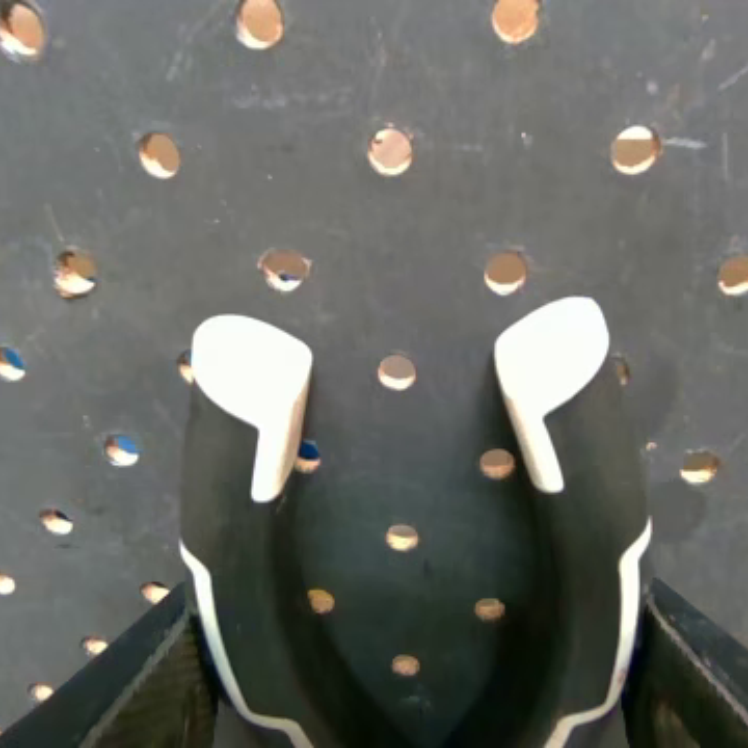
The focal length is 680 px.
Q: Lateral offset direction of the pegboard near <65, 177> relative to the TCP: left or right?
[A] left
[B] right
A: A
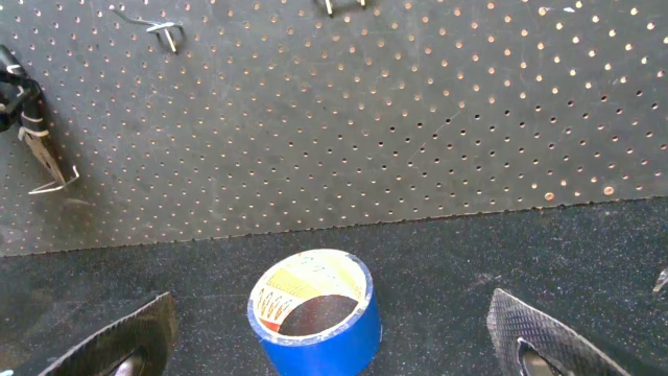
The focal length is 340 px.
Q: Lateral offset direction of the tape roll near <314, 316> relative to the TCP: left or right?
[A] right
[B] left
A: B
